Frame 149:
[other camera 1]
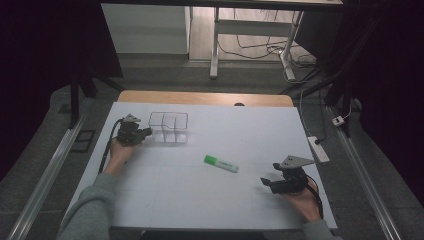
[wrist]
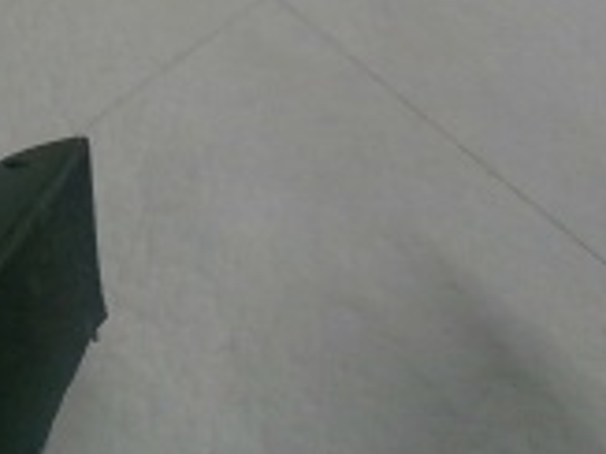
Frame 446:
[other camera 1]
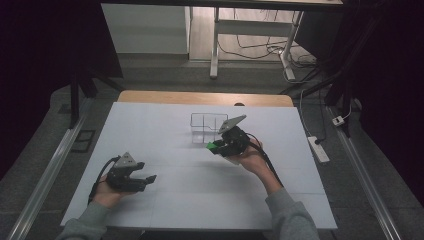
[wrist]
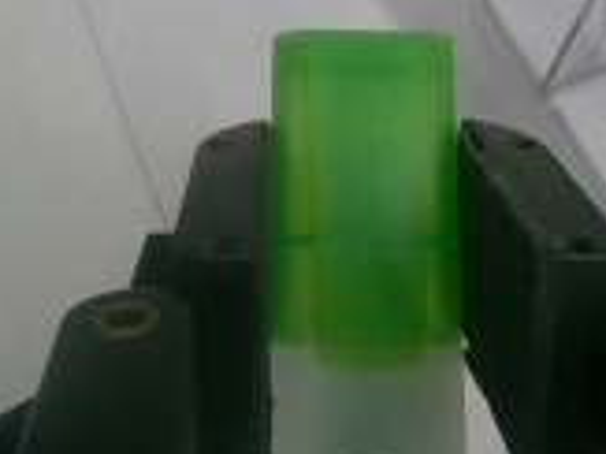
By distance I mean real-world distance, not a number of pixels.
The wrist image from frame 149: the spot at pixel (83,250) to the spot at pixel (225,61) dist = 7.2 centimeters.
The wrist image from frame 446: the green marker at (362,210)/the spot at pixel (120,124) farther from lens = The spot at pixel (120,124).
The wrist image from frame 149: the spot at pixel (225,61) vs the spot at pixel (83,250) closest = The spot at pixel (83,250).
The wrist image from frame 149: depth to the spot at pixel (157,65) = 15.4 centimeters.
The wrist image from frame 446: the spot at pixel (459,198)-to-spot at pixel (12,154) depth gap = 10.6 centimeters.
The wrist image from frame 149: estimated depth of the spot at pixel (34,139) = 14.6 centimeters.
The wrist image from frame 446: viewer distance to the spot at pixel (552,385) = 7.5 centimeters.
